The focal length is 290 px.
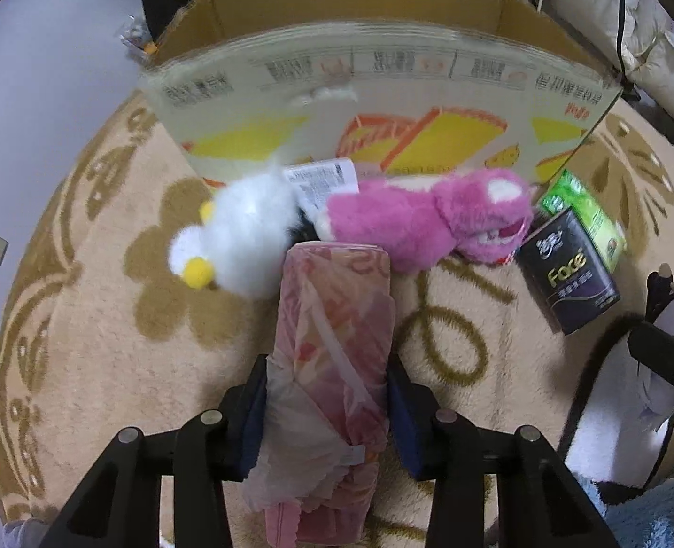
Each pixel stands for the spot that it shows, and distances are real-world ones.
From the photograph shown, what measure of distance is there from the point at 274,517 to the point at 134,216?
0.704ft

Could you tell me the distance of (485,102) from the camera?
10.5 cm

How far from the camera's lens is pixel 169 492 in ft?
0.34

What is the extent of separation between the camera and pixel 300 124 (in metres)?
0.11

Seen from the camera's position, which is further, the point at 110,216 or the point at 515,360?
the point at 110,216

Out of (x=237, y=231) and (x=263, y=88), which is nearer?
(x=263, y=88)

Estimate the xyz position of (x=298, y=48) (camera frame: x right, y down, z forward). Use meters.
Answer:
(-0.012, -0.077, 0.076)

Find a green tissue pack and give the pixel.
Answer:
(586, 210)

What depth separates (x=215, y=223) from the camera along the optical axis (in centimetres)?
12.0

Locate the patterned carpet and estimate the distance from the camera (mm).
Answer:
(97, 356), 138 mm

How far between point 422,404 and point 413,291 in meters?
0.08

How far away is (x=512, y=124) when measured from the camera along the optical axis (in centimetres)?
11.9

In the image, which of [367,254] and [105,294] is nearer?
[367,254]

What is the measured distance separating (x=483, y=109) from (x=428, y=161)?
0.154 ft

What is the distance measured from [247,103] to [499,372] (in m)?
0.18

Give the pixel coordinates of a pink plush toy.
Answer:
[407,220]

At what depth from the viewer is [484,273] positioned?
15.8 centimetres

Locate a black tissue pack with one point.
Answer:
(567, 277)

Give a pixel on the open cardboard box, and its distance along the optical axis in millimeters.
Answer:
(378, 103), 107 millimeters

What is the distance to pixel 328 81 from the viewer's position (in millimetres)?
93

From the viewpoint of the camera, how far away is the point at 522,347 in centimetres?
14.1

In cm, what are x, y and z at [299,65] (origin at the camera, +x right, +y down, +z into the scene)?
(-1.3, -7.5, 8.4)
